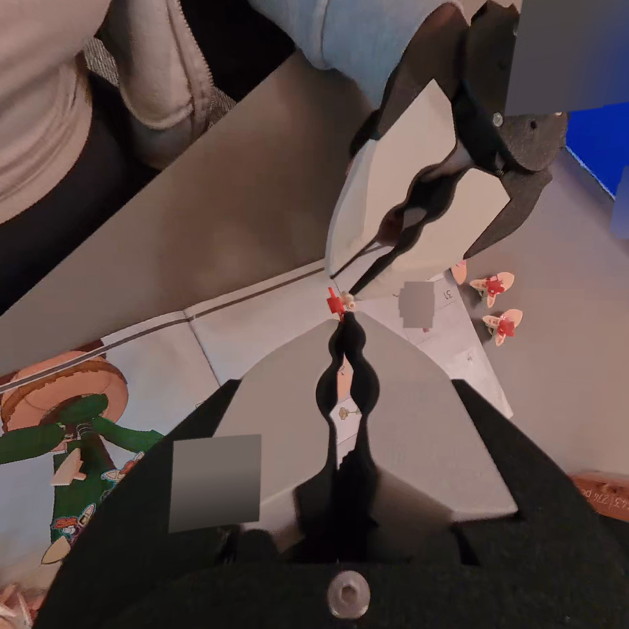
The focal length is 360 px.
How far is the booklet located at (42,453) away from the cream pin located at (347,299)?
~180 mm
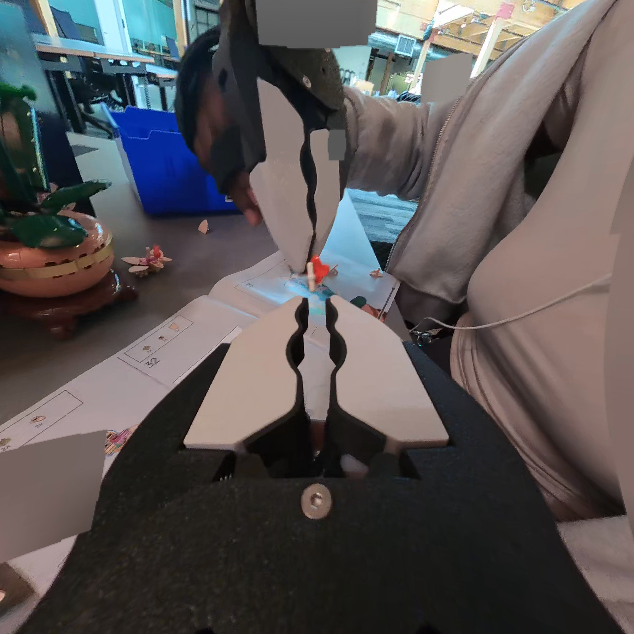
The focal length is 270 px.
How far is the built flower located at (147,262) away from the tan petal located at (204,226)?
~120 mm
